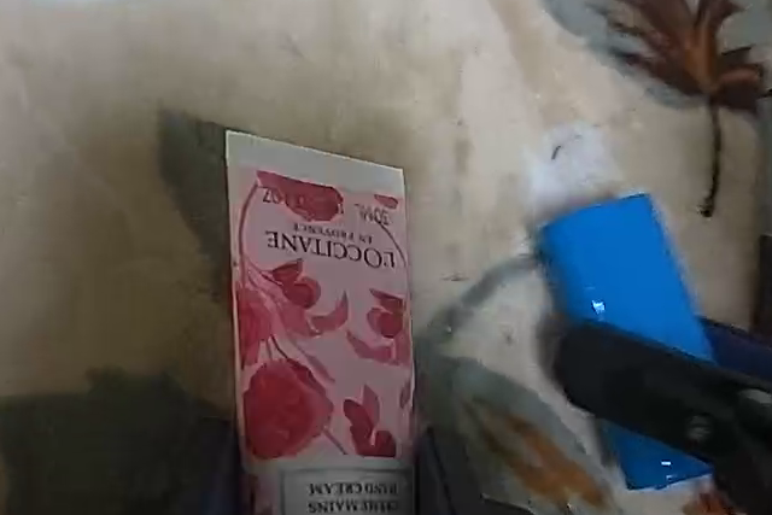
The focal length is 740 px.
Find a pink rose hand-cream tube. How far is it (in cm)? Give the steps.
Position in the image: (319, 229)
Opposite edges: (240, 435), (411, 428)
Apparent size = sqrt((411 - 240)^2 + (435 - 428)^2) = 171 px
Physical size: about 2.9 cm
Depth = focal length * physical size / apparent size = 740 * 2.9 / 171 = 12.5 cm
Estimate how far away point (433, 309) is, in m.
0.164
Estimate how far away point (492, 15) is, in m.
0.198
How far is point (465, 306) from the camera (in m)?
0.166
